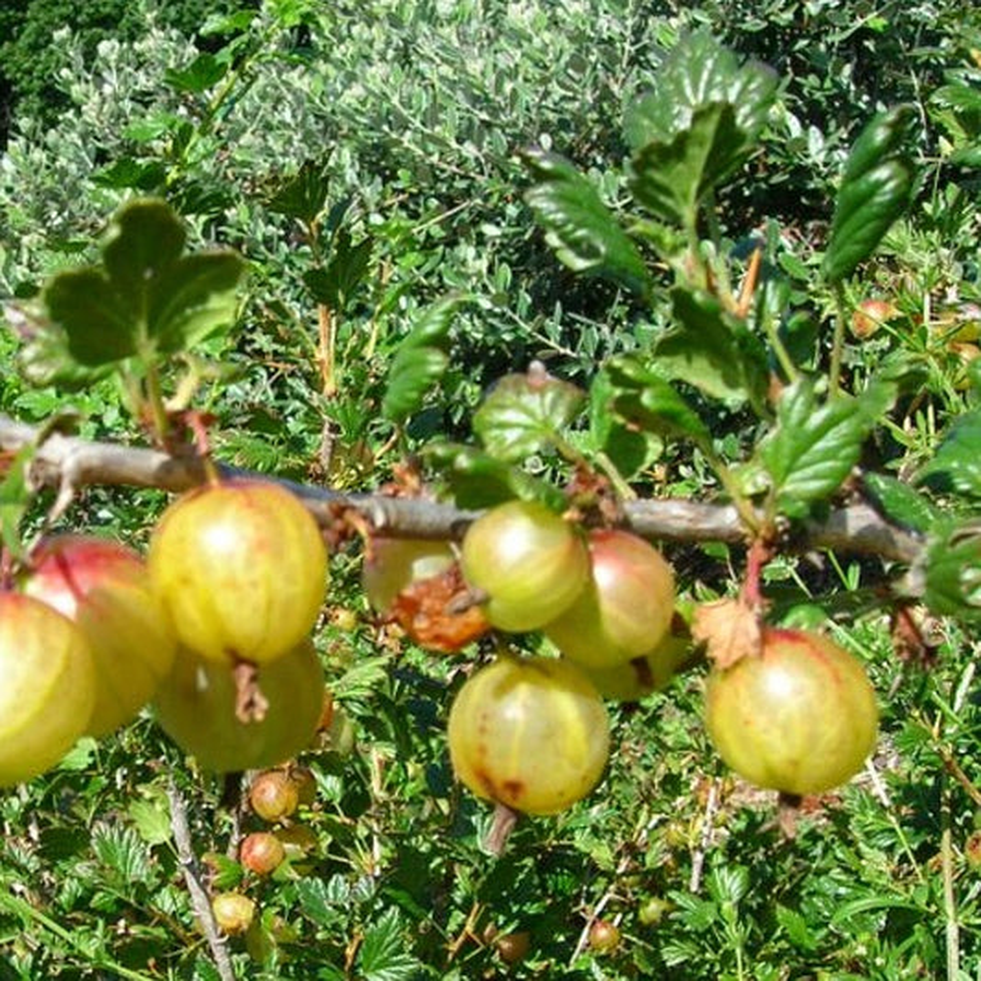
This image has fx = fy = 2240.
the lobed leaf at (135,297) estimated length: 2.6 cm
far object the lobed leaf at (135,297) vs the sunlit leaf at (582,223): the sunlit leaf
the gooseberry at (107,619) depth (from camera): 25.0 cm
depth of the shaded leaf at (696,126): 28.5 cm
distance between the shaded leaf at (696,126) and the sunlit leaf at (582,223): 2.1 cm
